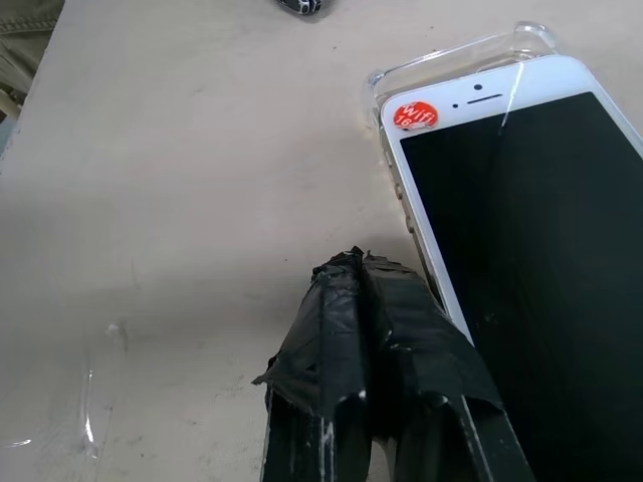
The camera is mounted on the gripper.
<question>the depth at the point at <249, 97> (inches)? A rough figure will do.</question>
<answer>5</answer>
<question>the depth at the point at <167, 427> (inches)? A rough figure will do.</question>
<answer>4</answer>
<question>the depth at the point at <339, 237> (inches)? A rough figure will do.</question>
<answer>4</answer>
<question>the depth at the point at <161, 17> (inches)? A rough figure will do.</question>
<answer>7</answer>
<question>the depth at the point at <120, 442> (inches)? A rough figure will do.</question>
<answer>4</answer>
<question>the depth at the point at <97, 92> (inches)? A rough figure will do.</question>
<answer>6</answer>
